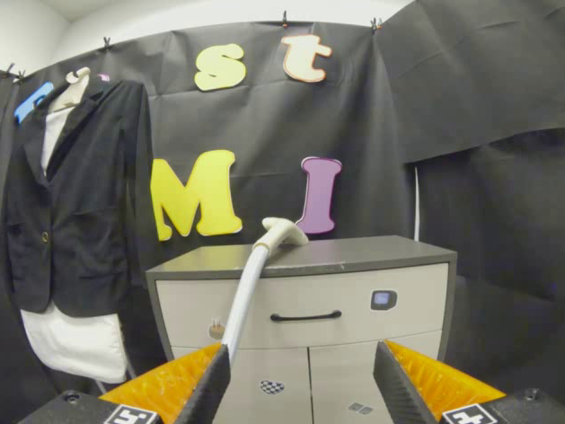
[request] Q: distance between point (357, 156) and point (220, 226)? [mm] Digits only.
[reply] 534
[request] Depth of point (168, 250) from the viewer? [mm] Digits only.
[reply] 964
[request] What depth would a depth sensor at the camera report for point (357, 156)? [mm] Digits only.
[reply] 971
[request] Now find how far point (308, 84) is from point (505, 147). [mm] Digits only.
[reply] 674
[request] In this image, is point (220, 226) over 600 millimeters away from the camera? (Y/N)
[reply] Y.
